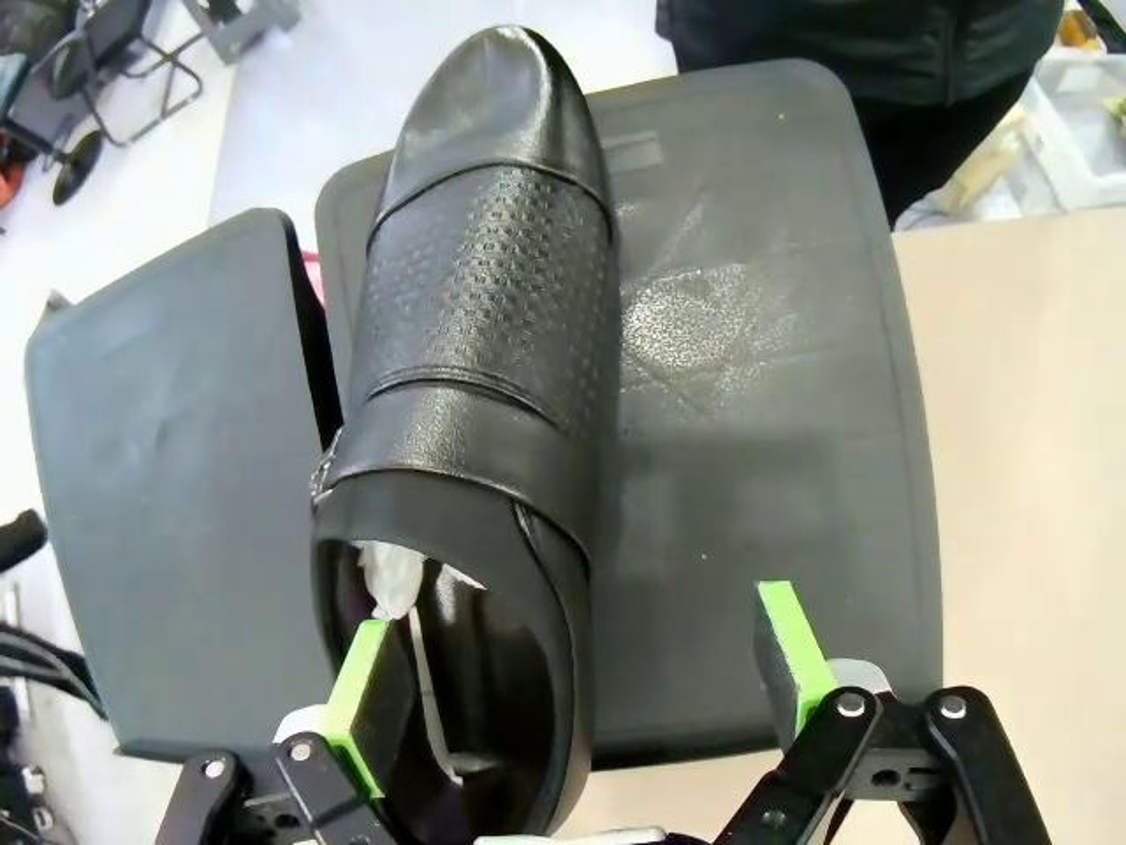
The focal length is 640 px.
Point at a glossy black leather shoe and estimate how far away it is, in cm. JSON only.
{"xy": [463, 462], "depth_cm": 13.7}
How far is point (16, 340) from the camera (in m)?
1.845
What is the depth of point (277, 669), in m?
0.252
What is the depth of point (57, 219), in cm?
191.9
